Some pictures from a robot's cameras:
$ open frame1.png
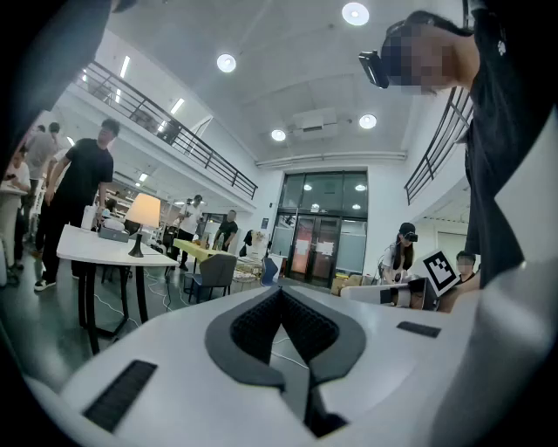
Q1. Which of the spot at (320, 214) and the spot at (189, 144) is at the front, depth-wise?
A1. the spot at (189, 144)

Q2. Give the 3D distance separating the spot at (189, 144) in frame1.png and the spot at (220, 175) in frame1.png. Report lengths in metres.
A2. 1.41m

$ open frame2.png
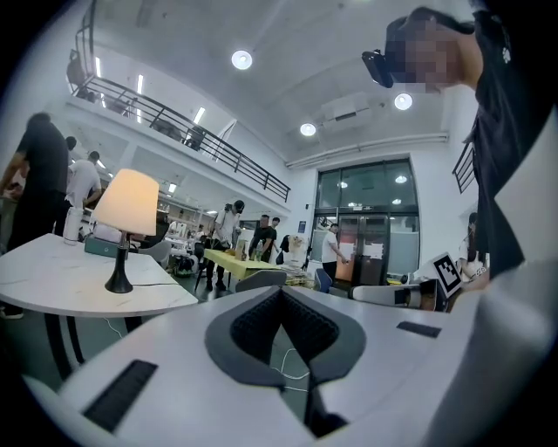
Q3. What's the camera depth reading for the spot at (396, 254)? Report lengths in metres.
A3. 2.93m

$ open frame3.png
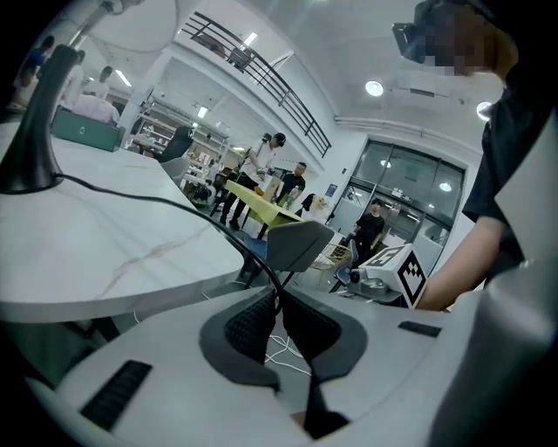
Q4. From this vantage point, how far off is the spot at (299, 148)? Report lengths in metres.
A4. 3.50m

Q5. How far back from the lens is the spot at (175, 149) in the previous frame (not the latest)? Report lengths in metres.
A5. 2.24m

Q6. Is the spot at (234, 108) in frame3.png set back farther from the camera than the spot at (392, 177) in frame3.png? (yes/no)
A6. no

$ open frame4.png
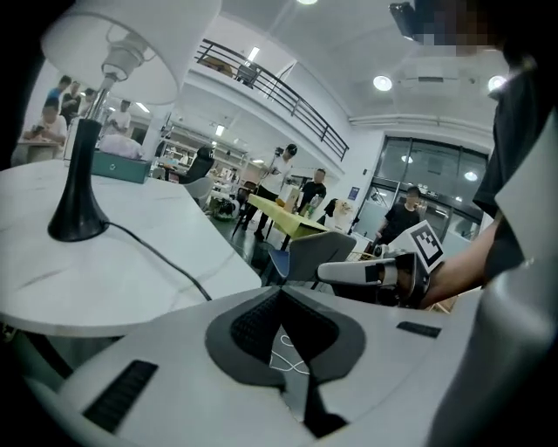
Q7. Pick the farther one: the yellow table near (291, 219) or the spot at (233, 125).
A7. the spot at (233, 125)

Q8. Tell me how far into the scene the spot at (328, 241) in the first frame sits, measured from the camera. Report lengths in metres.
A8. 4.34m

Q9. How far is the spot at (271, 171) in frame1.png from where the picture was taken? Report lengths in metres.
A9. 5.91m

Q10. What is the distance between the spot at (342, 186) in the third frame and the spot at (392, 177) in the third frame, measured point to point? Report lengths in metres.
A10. 1.65m

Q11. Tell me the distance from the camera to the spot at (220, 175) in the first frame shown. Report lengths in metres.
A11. 4.22m

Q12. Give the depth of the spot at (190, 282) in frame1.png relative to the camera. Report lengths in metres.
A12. 1.73m

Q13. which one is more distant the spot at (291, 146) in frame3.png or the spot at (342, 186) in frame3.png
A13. the spot at (342, 186) in frame3.png

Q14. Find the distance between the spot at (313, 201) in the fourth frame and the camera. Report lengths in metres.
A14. 1.54m

